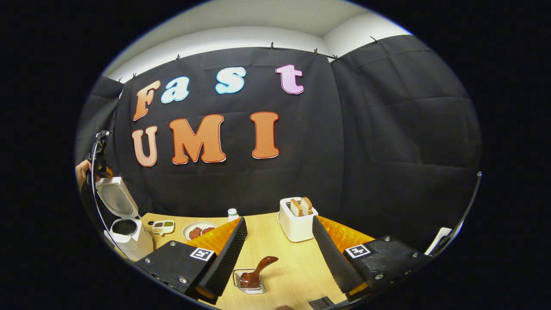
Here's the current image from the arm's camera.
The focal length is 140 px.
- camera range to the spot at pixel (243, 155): 0.770 m
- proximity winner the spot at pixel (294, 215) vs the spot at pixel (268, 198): the spot at pixel (294, 215)
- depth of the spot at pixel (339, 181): 0.907 m
